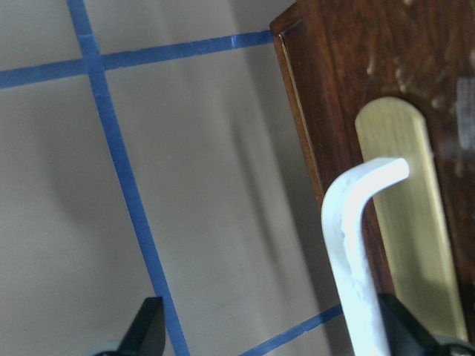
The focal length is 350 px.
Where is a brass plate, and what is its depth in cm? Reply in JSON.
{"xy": [391, 130], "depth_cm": 16.2}
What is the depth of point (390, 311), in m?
0.13
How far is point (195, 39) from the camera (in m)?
0.26
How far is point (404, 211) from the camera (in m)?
0.17
